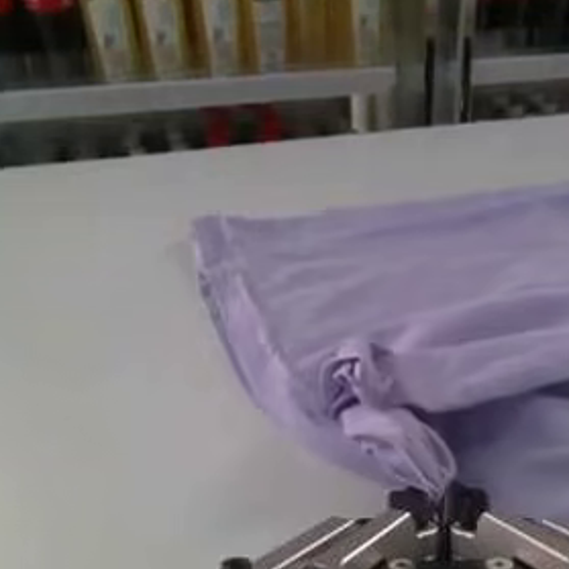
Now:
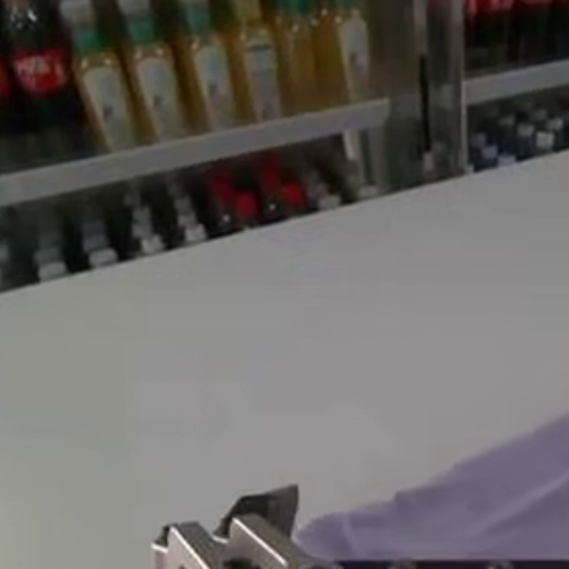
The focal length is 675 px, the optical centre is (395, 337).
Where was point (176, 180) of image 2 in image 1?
[175, 128]
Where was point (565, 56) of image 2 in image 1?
out of view
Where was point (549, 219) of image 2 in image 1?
[517, 169]
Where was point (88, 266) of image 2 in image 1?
hidden
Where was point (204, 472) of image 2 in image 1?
[104, 340]
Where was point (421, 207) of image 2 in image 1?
[391, 145]
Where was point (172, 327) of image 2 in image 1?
[112, 218]
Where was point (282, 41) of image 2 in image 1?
out of view
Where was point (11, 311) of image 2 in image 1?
out of view
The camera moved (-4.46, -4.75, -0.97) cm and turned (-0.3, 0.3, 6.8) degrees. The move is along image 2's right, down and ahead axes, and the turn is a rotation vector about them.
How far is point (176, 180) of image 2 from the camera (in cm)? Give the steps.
Match in image 1: (175, 128)
Lens distortion: small
With the camera's turn undone = (175, 128) rotated by (0.3, -0.3, -6.8) degrees = (147, 152)
Shift in x = 147 - 176 = -29 px
Pixels from centre = 147 - 395 = -248 px
Depth = (focal length * move right - pixels from centre * move ahead) / shift = (675 * (-4.46) - (-248) * (-0.97)) / (-29) = (-3010.5 - 240.56) / (-29) = -3251.06 / (-29) = 112.1 cm
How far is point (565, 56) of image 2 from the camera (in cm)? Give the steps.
Match in image 1: out of view, so can't triangulate
Depth by eye ~ 114.7 cm
